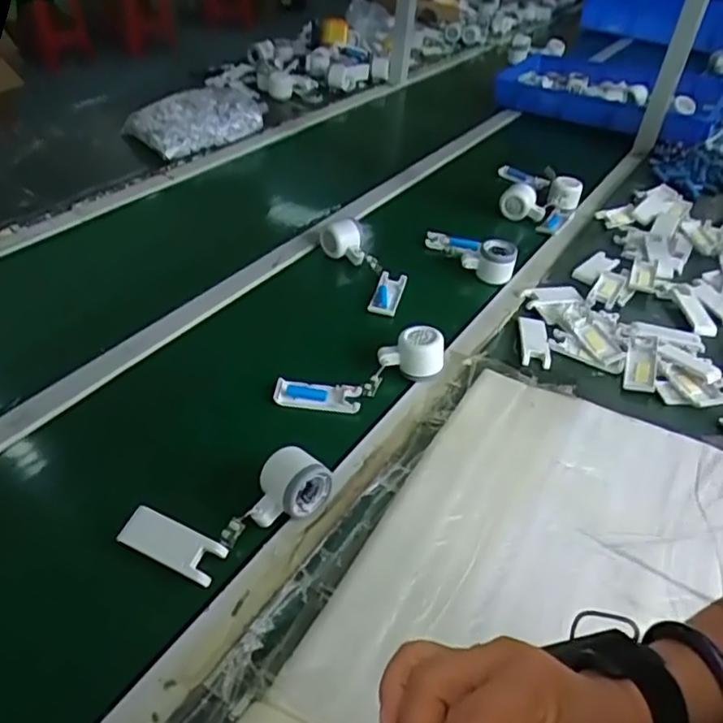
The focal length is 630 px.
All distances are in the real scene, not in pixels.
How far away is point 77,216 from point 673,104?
167.6 centimetres

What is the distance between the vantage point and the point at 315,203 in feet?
7.374

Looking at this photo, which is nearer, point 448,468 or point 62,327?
point 448,468

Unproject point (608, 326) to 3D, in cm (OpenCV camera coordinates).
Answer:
(36.6, -5.1, 93.2)

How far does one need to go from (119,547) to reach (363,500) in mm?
243

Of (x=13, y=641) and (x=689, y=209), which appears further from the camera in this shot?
(x=689, y=209)

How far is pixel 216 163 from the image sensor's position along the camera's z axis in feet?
4.083

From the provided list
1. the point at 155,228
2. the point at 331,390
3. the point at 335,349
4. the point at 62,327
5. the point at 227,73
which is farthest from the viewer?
the point at 227,73

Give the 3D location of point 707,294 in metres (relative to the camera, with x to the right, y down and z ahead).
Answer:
(0.577, -0.112, 1.046)

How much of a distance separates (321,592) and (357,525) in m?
0.083

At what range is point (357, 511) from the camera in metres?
0.654

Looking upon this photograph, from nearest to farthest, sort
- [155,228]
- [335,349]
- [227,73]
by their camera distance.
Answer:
[335,349], [155,228], [227,73]

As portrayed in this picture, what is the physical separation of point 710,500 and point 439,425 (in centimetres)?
31.1

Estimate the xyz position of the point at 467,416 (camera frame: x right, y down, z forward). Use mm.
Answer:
(128, 66, 761)

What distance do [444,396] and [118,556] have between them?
41.7cm

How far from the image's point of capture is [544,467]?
73.0cm

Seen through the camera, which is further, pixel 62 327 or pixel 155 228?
pixel 155 228

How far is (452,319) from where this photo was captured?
3.662 feet

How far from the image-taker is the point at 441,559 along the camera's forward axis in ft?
2.049

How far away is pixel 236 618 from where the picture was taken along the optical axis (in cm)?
55.9

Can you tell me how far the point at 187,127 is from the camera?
1263 mm

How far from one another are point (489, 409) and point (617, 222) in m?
0.660

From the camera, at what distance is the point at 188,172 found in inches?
48.31
